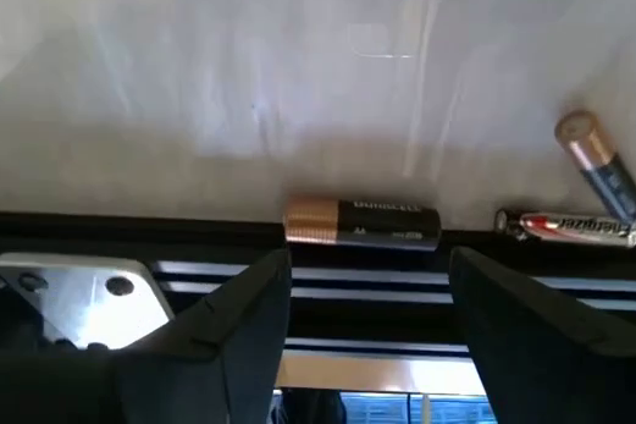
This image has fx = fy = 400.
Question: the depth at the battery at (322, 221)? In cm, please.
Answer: 12.1 centimetres

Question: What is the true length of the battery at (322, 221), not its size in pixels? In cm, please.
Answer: 4.8 centimetres

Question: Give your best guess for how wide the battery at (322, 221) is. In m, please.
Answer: 0.014 metres

